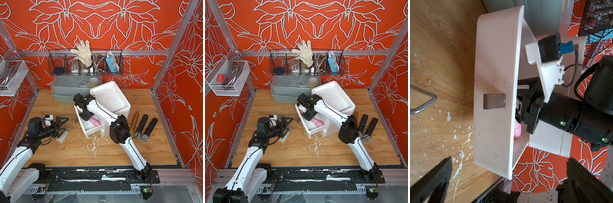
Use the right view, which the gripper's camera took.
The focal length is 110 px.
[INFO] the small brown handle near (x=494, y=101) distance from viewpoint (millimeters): 159
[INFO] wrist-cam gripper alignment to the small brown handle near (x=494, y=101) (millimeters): left: 18 / up: 13
